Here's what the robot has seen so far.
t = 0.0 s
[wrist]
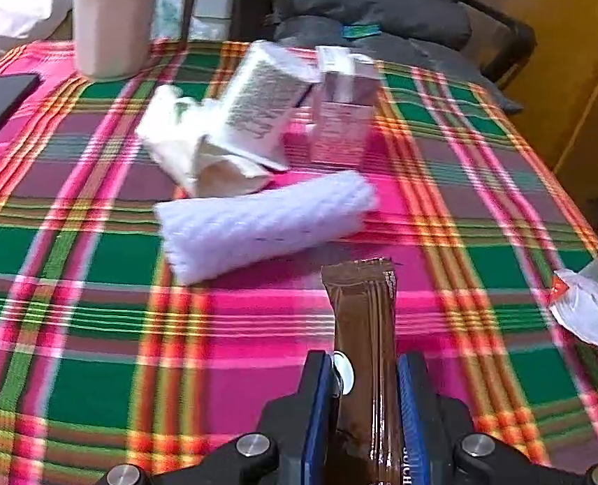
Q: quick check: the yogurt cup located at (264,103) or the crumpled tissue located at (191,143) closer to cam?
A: crumpled tissue
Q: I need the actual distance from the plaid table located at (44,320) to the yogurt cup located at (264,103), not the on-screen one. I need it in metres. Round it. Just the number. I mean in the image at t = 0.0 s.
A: 0.17
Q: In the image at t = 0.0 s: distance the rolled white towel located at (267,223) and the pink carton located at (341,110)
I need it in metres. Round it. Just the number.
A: 0.10
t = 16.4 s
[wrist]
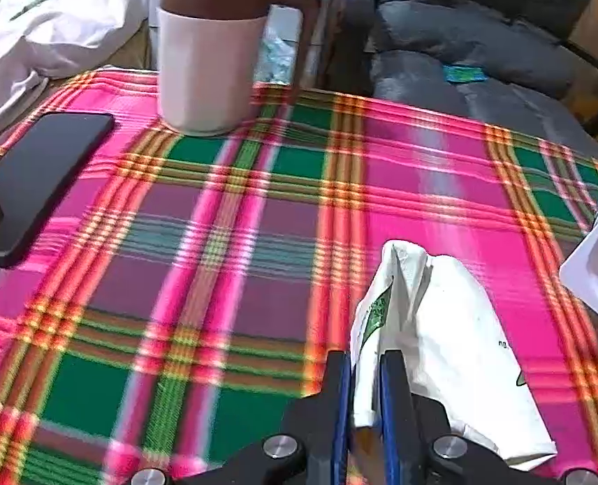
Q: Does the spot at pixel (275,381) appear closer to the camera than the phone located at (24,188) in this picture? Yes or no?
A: yes
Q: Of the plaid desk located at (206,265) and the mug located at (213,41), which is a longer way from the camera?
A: mug
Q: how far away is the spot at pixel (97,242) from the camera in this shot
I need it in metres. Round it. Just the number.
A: 0.23
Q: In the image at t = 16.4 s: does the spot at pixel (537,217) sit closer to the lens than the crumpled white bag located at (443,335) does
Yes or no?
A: no
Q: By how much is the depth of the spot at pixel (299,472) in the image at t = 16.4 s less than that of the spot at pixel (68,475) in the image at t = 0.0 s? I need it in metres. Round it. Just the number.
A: 0.05
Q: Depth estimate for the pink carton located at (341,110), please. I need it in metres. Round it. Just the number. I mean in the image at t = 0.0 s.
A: 0.25
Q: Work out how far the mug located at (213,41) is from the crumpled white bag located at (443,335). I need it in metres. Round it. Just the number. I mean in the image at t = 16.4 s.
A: 0.23
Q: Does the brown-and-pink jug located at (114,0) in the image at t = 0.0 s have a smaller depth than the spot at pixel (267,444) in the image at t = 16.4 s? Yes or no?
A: no
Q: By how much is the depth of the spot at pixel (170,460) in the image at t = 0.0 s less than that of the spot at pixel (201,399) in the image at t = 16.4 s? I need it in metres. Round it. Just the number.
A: 0.03
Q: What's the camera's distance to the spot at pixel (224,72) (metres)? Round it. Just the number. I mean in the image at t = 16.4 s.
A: 0.28
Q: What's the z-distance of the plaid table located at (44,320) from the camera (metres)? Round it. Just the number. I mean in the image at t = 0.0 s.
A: 0.17
